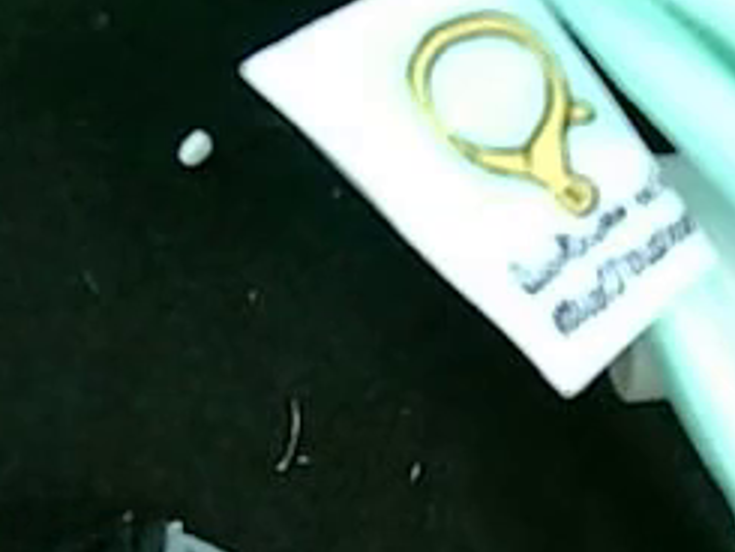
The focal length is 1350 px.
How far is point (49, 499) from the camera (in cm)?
15.2
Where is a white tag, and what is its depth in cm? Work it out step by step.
Position in the image: (508, 172)
Endpoints: (358, 1), (661, 304)
Size in pixels = √((661 - 358)² + (304 - 1)²) = 429 px
True size ≈ 3.8 cm
Distance from the camera = focal length × true size / size in pixels = 1350 × 3.8 / 429 = 12.0 cm
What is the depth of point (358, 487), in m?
0.151
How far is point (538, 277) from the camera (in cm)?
11.8
